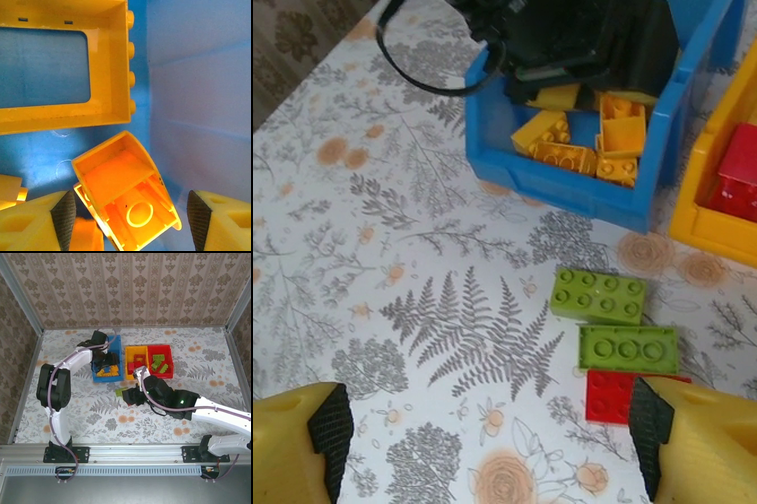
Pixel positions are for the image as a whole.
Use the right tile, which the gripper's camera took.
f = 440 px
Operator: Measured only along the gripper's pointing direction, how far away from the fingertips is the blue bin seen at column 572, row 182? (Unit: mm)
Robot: 236 millimeters.
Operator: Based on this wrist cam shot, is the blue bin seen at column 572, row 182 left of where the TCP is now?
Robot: No.
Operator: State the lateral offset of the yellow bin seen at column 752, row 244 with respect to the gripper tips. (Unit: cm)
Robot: 17.1 centimeters right.
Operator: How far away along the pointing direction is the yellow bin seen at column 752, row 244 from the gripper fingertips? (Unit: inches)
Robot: 7.0 inches.
